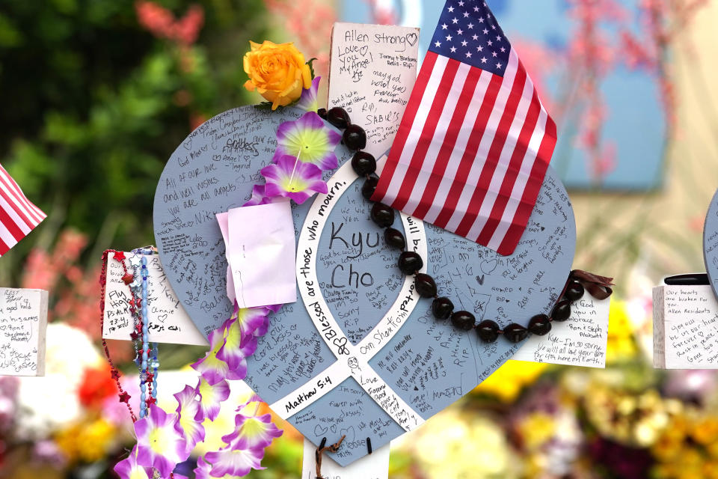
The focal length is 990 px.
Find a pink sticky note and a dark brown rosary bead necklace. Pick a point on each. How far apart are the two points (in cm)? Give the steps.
Pink sticky note: at (262, 254), depth ≈ 103.5 cm
Dark brown rosary bead necklace: at (416, 260), depth ≈ 104.8 cm
Gap across the image ≈ 16.2 cm
Depth gap = 104.8 − 103.5 = 1.3 cm
Total distance = √(gap across the image² + depth gap²) = √(16.2² + 1.3²) = 16.3 cm
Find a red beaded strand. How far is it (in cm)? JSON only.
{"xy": [107, 351], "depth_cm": 105.3}
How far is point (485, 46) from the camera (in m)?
1.039
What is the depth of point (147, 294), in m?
1.068
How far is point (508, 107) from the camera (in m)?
1.046
